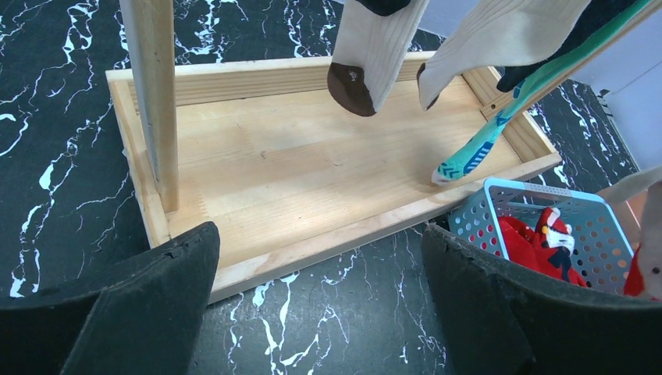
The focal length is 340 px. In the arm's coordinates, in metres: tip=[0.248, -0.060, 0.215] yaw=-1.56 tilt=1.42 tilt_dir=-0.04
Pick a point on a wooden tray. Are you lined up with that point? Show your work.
Wooden tray: pixel (304, 175)
Going straight down, the gripper lands at: (248, 314)
Offset right in the image ≈ 0.046 m
Offset up in the image ≈ 0.158 m
Image right, in the arm's axes = (cos(yaw), sin(yaw)) = (cos(-1.56), sin(-1.56)) = (0.011, -1.000)
Image up, in the arm's axes = (-sin(yaw), cos(yaw)) = (1.000, 0.011)
Move = offset right * image right + offset up * image up = 0.046 * (0.011, -1.000) + 0.158 * (1.000, 0.011) = (0.159, -0.044) m
Target = tip + move = (0.248, -0.060) + (0.159, -0.044) = (0.407, -0.104) m
Length of the move = sqrt(0.159^2 + (-0.044)^2) = 0.165 m
Lined up (within 0.02 m)? 0.165 >= 0.02, so no
